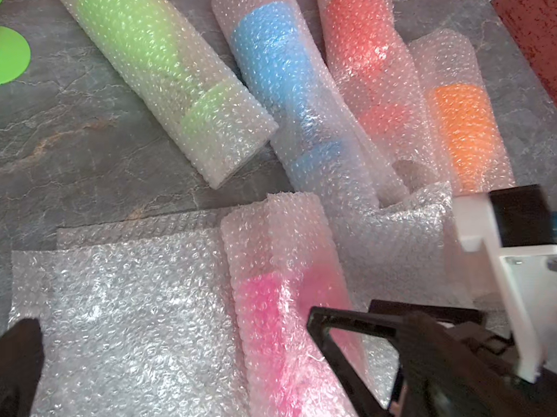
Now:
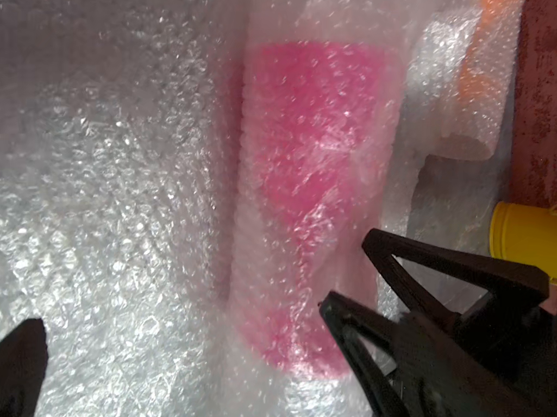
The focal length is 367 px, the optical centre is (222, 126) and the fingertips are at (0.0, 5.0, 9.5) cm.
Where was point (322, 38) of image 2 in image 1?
[269, 274]
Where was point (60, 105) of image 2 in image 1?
[134, 365]
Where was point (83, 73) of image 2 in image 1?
[145, 339]
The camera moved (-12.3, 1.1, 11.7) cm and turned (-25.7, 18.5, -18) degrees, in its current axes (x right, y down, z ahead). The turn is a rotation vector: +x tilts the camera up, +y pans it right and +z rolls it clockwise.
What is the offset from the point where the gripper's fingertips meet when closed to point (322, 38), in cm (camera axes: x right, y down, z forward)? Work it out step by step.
Same point in image 1: (269, 274)
Lens distortion: small
Without the rotation = (269, 274) rotated by (25.7, -18.5, 18) degrees = (129, 93)
Shift in x = 129 - 322 = -193 px
Pixels from centre = 129 - 222 = -93 px
Depth = (focal length · move right - pixels from centre · move ahead) / shift = (367 · (-12.3) - (-93) · 11.7) / (-193) = (-4514.1 - (-1088.1)) / (-193) = -3426 / (-193) = 17.8 cm
Right of the camera ≈ 4.8 cm
Down from the camera ≈ -4.0 cm
Offset = (right, down, depth) - fingertips = (4.8, -4.0, 17.8) - (0.0, 5.0, 9.5) = (4.8, -9.0, 8.3) cm
Between the fingers? no
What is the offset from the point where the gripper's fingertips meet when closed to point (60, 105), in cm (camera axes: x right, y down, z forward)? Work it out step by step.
Same point in image 1: (134, 365)
Lens distortion: small
Without the rotation = (134, 365) rotated by (25.7, -18.5, 18) degrees = (-29, 139)
Shift in x = -29 - 60 = -89 px
Pixels from centre = -29 - 222 = -251 px
Depth = (focal length · move right - pixels from centre · move ahead) / shift = (367 · (-12.3) - (-251) · 11.7) / (-89) = (-4514.1 - (-2936.7)) / (-89) = -1577.4 / (-89) = 17.7 cm
Right of the camera = (x - centre x) · depth / focal length = (60 - 222) · 17.7 / 367 = -7.8 cm
Down from the camera = (y - centre y) · depth / focal length = (105 - 126) · 17.7 / 367 = -1.0 cm
Offset = (right, down, depth) - fingertips = (-7.8, -1.0, 17.7) - (0.0, 5.0, 9.5) = (-7.8, -6.0, 8.2) cm
Between the fingers? no
